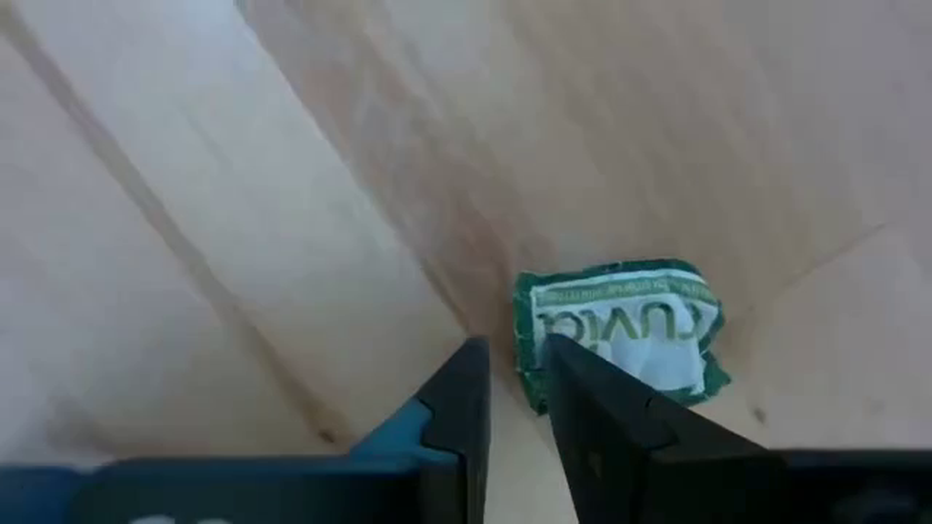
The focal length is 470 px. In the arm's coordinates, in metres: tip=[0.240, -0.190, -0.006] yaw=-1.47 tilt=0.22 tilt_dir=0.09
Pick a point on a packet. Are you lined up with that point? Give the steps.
Packet: at (619, 334)
Spot straight below the gripper: (513, 350)
Error right in the picture ≈ 0.024 m
Error up in the picture ≈ 0.005 m
Picture right, in the arm's axes = (cos(yaw), sin(yaw)) = (cos(-1.47), sin(-1.47)) = (0.101, -0.995)
Picture up, in the arm's axes = (-sin(yaw), cos(yaw)) = (0.995, 0.101)
Move = error right × picture right + error up × picture up = 0.024 × (0.101, -0.995) + 0.005 × (0.995, 0.101) = (0.007, -0.023) m
Goal = tip + move = (0.240, -0.190) + (0.007, -0.023) = (0.247, -0.213) m
Length of the move = √(0.007² + (-0.023)²) = 0.024 m
Lined up (within 0.02 m)? 0.024 ≥ 0.02, so no
